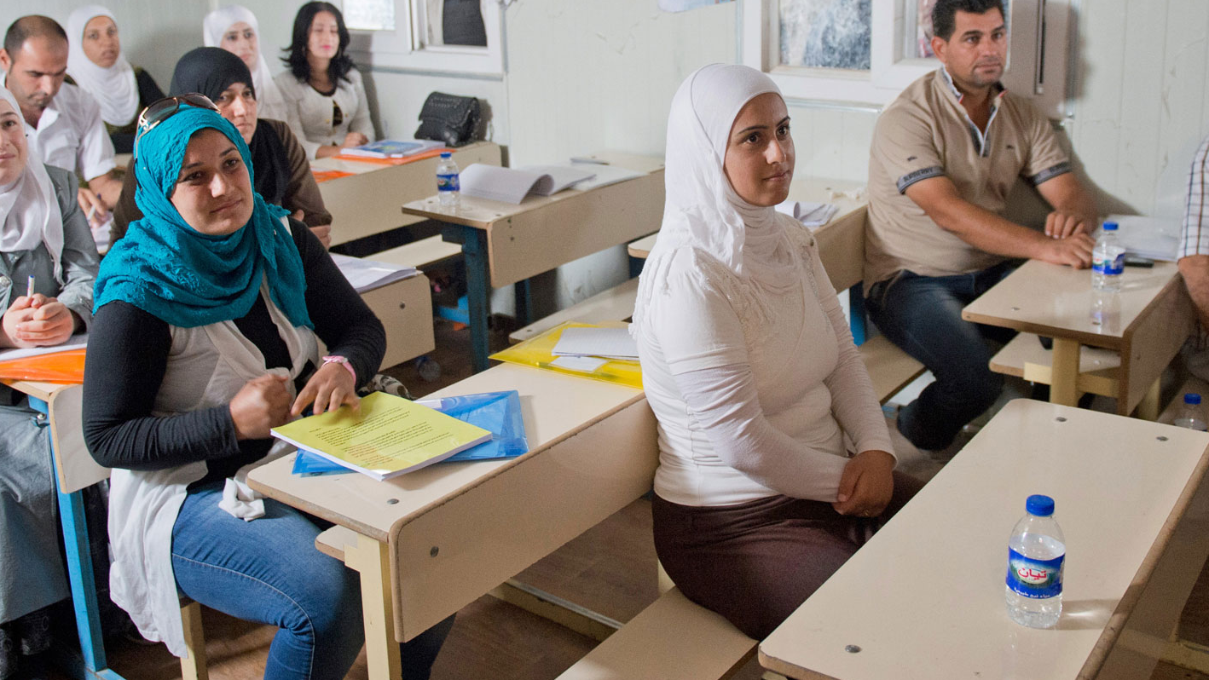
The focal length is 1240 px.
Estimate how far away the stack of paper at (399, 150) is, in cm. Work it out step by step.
Edges: (343, 149), (443, 149)
Actual span ≈ 35.1 cm
Apparent span = 443 - 343 = 100 px
Depth = focal length * actual span / apparent span = 1240 * 35.1 / 100 = 435.2 cm
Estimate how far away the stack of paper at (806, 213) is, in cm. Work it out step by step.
Edges: (775, 208), (835, 214)
Actual span ≈ 15.6 cm
Apparent span = sqrt((835 - 775)^2 + (214 - 208)^2) = 60 px
Depth = focal length * actual span / apparent span = 1240 * 15.6 / 60 = 322.4 cm
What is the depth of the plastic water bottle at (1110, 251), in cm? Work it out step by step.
Edges: (1111, 220), (1106, 291)
Actual span ≈ 15.4 cm
Apparent span = sqrt((1111 - 1106)^2 + (291 - 220)^2) = 71 px
Depth = focal length * actual span / apparent span = 1240 * 15.4 / 71 = 269.0 cm
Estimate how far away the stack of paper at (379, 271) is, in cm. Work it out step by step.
Edges: (332, 259), (418, 273)
Actual span ≈ 20.5 cm
Apparent span = sqrt((418 - 332)^2 + (273 - 259)^2) = 87 px
Depth = focal length * actual span / apparent span = 1240 * 20.5 / 87 = 292.2 cm
